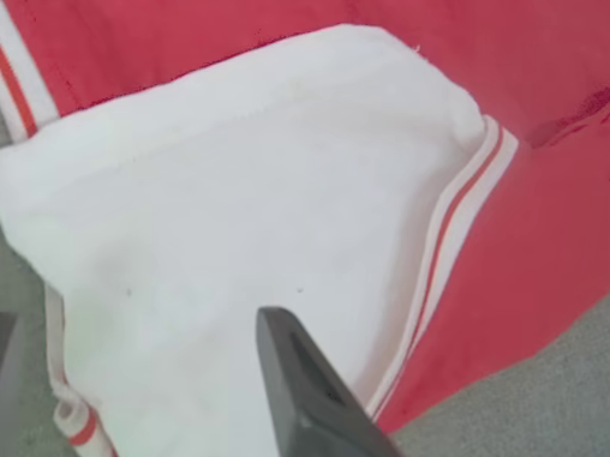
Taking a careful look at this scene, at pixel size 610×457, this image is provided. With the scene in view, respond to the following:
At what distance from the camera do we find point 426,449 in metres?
0.214

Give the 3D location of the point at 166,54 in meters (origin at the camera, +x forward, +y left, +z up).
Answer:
(0.187, 0.044, 0.057)

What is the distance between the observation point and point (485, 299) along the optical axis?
8.86 inches

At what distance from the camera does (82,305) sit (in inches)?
6.25

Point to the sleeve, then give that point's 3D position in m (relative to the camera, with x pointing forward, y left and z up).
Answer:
(225, 256), at (0.176, 0.024, -0.008)

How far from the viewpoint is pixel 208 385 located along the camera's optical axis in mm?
171

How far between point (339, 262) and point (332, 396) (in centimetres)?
10.9

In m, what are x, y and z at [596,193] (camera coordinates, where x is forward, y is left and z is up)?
(0.256, -0.107, 0.013)

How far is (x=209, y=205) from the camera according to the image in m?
0.178

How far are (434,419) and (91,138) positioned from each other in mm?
150

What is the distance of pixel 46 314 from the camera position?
16.1 cm

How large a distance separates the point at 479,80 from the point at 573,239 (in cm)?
6.8

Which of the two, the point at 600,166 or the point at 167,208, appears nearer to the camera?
the point at 167,208

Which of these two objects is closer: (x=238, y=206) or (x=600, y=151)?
(x=238, y=206)

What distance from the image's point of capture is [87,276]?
6.29 inches

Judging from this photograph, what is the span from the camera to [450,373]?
0.725ft
